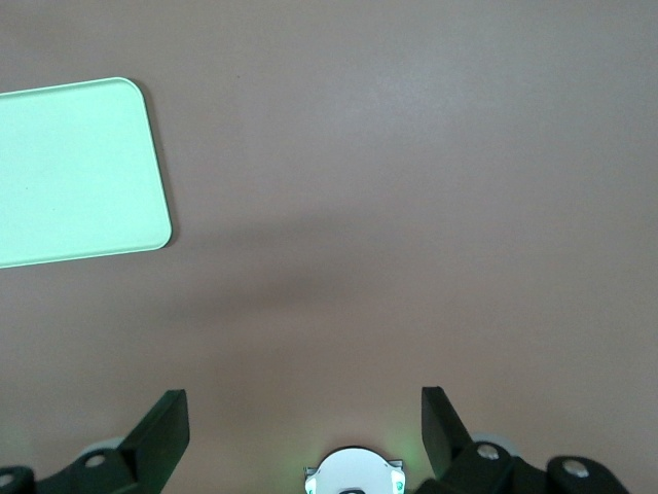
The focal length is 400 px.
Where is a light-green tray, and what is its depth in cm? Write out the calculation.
Pixel: (83, 195)
Endpoints: (65, 85), (86, 256)
Size in the image = √((86 - 65)² + (256 - 85)²) = 172 px
True size ≈ 26.8 cm
Distance = focal length × true size / size in the image = 400 × 26.8 / 172 = 62.3 cm
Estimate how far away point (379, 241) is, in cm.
63.8
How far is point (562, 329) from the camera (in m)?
0.66
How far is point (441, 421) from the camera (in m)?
0.12
